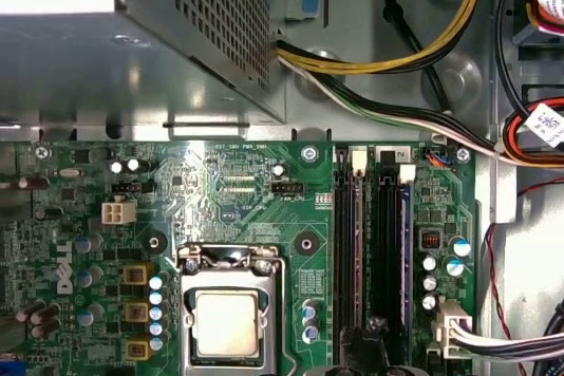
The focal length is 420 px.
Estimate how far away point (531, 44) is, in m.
0.20
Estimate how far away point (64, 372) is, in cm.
20.8
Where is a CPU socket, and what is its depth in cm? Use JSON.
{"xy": [232, 313], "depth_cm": 19.8}
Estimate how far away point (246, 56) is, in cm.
13.5
